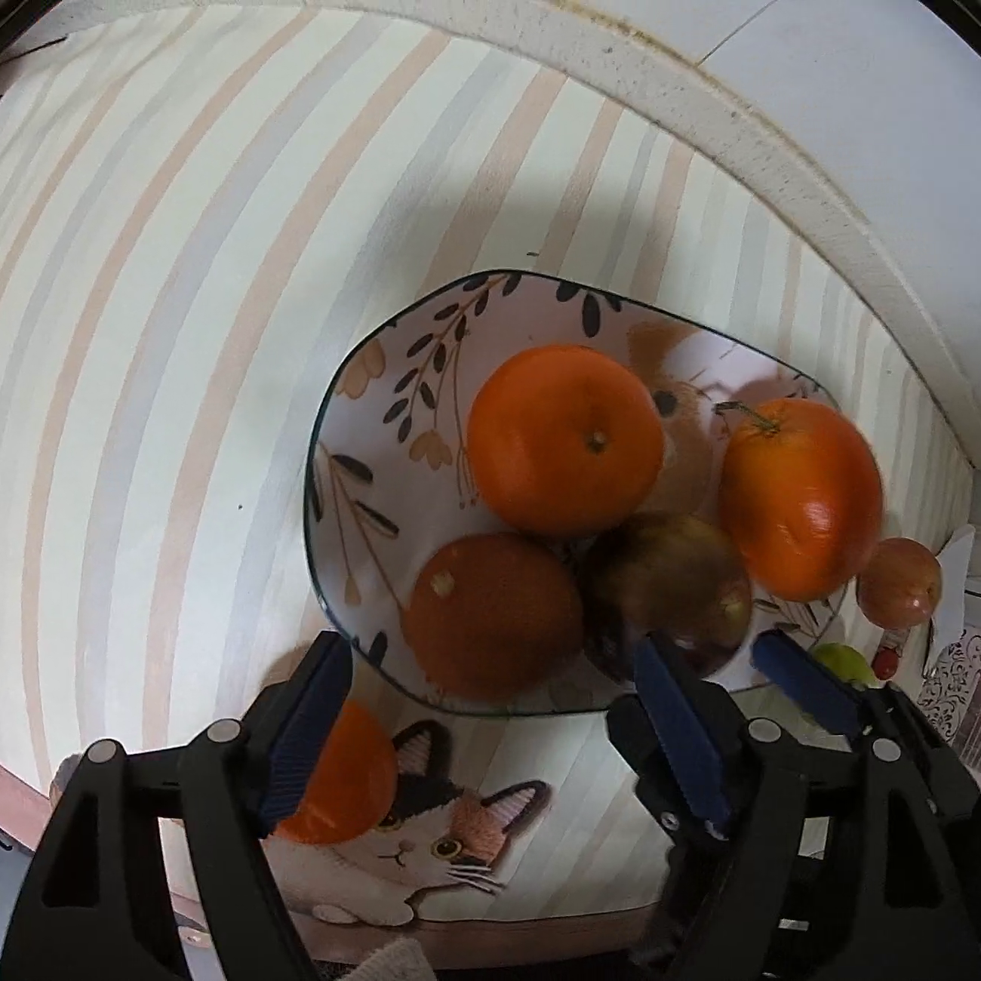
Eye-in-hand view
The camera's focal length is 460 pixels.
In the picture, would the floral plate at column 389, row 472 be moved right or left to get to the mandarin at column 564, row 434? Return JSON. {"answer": "right"}
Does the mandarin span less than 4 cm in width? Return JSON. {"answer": false}
